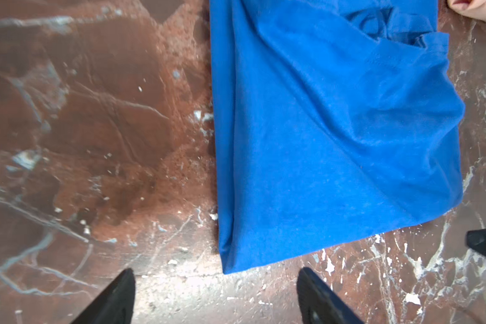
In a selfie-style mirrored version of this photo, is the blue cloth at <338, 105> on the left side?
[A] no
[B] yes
[B] yes
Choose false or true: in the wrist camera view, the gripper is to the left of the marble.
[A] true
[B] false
[B] false
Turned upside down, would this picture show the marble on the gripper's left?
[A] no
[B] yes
[A] no
